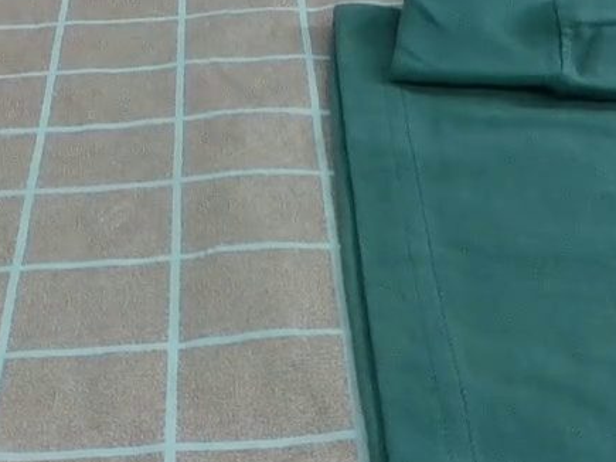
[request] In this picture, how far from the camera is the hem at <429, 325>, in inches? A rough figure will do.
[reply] It's roughly 14 inches from the lens.
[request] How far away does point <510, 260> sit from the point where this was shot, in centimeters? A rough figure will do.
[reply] Roughly 37 centimeters.
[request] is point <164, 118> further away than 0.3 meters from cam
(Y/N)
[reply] Y
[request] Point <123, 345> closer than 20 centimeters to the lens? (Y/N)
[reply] N
